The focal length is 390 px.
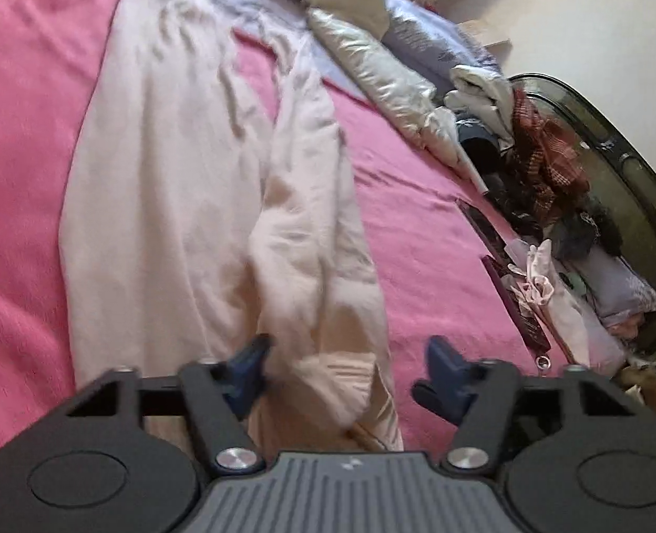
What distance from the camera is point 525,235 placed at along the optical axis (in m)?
0.911

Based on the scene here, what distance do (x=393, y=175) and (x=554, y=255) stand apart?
82.2 cm

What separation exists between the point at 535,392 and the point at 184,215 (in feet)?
0.617

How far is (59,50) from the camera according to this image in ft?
0.688

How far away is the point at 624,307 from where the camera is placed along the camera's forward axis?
0.953 meters

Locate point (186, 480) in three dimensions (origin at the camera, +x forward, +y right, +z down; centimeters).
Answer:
(5.7, -2.5, 3.7)

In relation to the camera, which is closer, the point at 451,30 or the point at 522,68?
the point at 451,30

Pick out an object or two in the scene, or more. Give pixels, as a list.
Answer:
- pink bedspread [1, 172]

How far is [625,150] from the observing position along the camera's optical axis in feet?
4.133

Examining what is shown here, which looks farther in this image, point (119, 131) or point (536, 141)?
point (536, 141)

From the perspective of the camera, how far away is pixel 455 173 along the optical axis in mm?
823

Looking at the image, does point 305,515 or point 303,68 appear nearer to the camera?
point 305,515

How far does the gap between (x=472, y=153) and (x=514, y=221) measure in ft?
0.645

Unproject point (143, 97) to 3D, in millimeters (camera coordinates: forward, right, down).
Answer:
(244, -137, -120)

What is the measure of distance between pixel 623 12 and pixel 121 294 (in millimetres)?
2369

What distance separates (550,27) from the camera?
1.618 m

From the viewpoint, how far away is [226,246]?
210mm

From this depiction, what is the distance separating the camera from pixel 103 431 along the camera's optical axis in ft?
0.212
